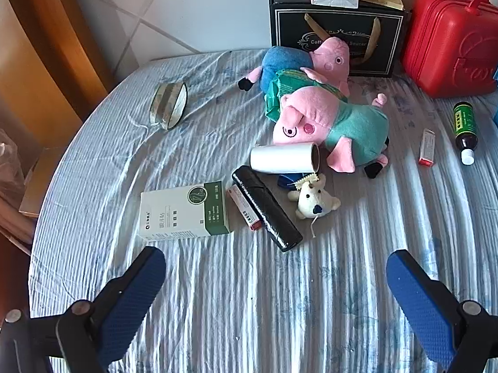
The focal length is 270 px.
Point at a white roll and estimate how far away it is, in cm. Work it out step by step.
Position in the image: (285, 158)
Opposite edges: (284, 144), (285, 173)
Size in pixels = √((285 − 284)² + (173 − 144)²) = 29 px
Actual size ≈ 4.3 cm
Distance from the camera = focal length × actual size ÷ size in pixels = 270 × 4.3 ÷ 29 = 40.0 cm
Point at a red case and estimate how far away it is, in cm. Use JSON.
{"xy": [454, 49], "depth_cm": 40.5}
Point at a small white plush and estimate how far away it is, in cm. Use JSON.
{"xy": [314, 203], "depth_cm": 38.9}
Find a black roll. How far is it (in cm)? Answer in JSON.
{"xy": [267, 209], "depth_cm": 39.7}
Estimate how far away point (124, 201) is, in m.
0.443
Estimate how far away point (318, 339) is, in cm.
31.7
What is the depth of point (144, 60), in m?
0.689
